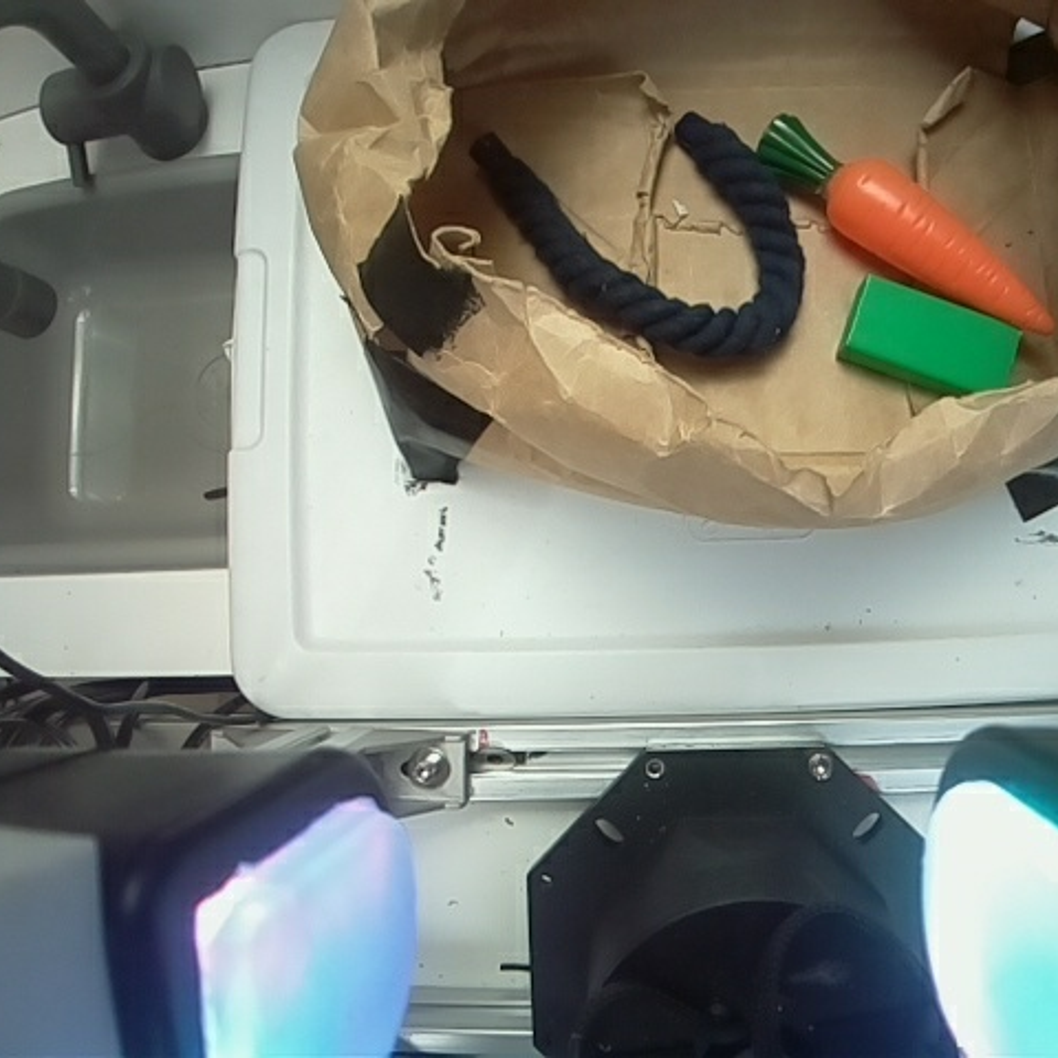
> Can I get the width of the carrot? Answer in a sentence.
It's about 2.8 centimetres across.
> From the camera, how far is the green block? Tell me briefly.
Estimated at 26.1 centimetres.
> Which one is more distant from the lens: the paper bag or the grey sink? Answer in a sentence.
It's the grey sink.
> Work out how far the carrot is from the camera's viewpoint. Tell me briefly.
Around 25.6 centimetres.
